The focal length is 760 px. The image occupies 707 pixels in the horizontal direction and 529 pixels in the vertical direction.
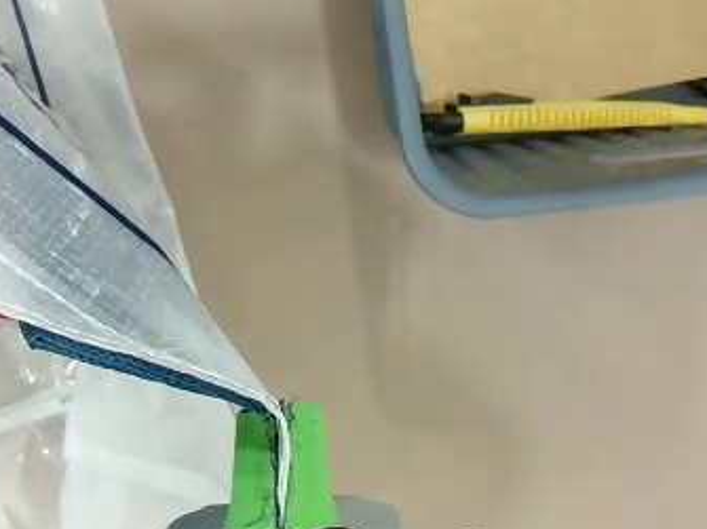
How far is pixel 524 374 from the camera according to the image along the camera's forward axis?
0.361m

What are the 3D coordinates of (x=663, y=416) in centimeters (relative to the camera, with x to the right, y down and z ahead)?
(16.3, 7.8, 37.3)

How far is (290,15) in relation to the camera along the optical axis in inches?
12.74

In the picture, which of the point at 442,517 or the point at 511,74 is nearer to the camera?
the point at 511,74

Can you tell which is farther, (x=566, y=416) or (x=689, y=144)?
(x=566, y=416)

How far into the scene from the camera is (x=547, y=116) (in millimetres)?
301

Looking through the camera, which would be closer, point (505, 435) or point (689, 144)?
point (689, 144)

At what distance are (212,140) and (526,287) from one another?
0.523 feet

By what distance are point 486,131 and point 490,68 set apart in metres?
0.033

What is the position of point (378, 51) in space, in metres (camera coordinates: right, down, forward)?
(0.011, -0.092, 0.322)

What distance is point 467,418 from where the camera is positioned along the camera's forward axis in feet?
1.193

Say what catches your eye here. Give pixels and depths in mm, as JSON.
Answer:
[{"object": "yellow pen", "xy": [583, 119], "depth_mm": 304}]

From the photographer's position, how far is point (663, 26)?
0.991 ft

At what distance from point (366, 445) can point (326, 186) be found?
126 millimetres

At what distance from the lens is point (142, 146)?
322mm

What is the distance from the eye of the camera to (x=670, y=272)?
1.173 feet

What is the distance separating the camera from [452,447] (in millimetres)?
366

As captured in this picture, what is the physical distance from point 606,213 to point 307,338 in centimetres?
15.3
